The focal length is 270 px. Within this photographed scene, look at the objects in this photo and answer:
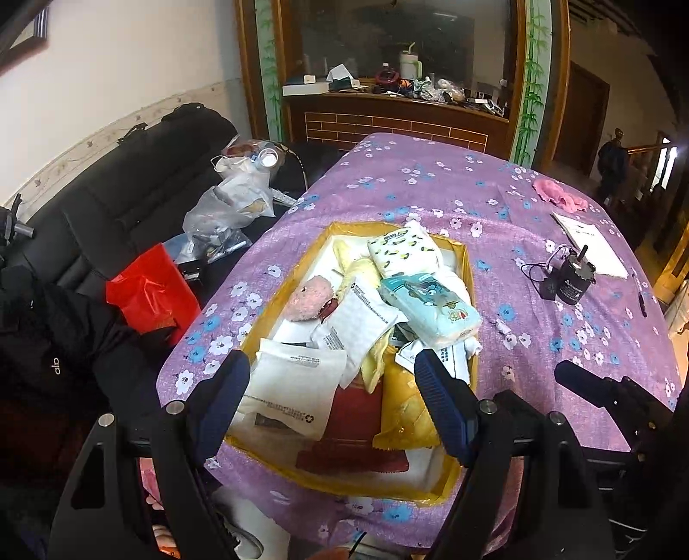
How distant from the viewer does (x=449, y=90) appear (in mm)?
931

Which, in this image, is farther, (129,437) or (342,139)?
(342,139)

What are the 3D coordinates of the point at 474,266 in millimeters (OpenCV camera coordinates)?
(201, -24, 335)

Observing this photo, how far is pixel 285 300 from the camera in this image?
0.886 feet

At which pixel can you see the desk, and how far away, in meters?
(431, 190), 0.487 meters

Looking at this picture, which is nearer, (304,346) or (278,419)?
(278,419)

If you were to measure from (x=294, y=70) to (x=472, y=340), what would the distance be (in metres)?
1.56

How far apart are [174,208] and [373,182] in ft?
2.77

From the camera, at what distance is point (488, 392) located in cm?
21.4

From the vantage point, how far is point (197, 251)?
80.7cm

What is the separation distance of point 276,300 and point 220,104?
1.66m

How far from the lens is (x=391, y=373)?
0.18m

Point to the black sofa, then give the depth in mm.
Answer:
[129,203], 762 mm

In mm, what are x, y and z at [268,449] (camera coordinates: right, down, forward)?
(-47, 125, 168)

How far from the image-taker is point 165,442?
2.07 inches

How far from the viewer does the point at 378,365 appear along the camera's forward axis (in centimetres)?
18.5

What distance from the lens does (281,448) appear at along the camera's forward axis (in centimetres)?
17.0

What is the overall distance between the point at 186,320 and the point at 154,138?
834mm

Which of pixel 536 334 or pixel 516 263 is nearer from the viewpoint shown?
pixel 536 334
